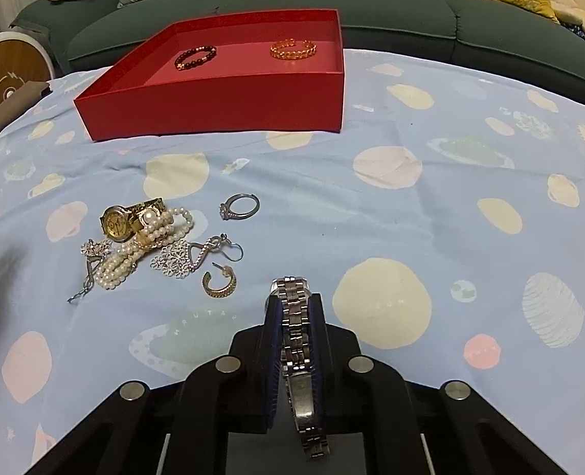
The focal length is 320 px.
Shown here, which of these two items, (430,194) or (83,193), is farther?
(83,193)

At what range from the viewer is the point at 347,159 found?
0.686ft

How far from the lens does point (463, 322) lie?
13.2 cm

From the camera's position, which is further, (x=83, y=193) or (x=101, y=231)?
(x=83, y=193)

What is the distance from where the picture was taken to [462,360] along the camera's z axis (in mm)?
120

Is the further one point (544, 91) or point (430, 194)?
point (544, 91)

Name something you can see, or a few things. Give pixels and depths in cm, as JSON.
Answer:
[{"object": "red box", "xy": [212, 105], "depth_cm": 21.8}, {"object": "bench", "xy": [447, 197], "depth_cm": 18.2}, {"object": "silver watch", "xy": [296, 340], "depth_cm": 11.3}]

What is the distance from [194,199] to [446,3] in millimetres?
992

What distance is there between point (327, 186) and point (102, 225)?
0.147m

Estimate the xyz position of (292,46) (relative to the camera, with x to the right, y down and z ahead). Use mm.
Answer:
(0, -239, 344)

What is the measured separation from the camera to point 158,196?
198mm

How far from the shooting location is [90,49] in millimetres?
842

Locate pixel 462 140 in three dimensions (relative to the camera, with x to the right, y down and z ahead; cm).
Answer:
(13.7, -7.6, 21.9)

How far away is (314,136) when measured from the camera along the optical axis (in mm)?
228

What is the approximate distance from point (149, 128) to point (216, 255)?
0.150 m

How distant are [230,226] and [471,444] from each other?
0.159 metres

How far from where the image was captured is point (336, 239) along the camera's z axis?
0.552 ft

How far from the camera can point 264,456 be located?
10.4 centimetres
